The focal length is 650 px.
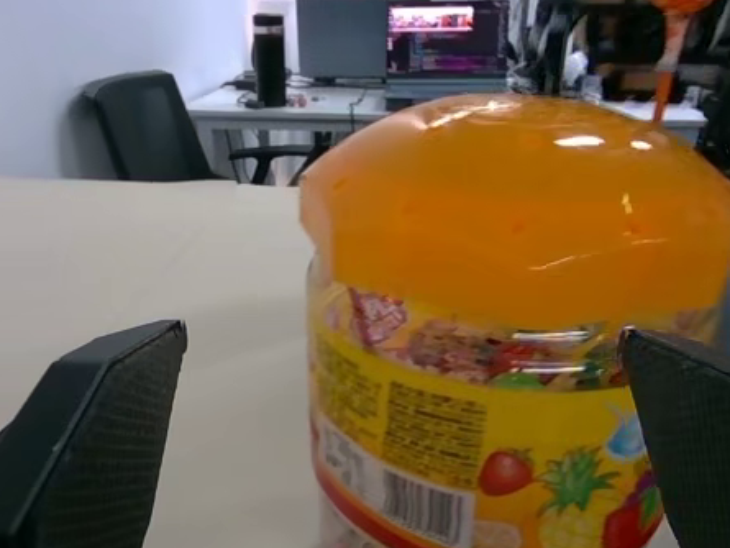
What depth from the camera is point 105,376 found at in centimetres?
7.3

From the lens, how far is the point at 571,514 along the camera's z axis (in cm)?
17.5

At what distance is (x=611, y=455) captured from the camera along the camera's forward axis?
0.17 m

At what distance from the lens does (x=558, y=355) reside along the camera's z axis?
15.8cm

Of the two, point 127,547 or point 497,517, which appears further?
point 497,517

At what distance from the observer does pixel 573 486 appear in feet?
0.56

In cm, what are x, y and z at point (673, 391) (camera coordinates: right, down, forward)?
(4.2, 1.6, 8.7)

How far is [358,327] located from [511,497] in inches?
2.46

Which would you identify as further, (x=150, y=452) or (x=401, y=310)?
(x=401, y=310)

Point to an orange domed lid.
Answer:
(519, 205)

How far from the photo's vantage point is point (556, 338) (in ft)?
0.52

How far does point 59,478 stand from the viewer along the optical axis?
6.0 centimetres

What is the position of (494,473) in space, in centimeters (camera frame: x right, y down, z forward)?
(3.5, 5.3, 17.0)

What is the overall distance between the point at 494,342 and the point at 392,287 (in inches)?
1.17

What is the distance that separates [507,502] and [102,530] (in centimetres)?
13.0

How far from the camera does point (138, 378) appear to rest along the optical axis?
3.14 inches

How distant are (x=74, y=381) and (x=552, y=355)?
11.7 centimetres
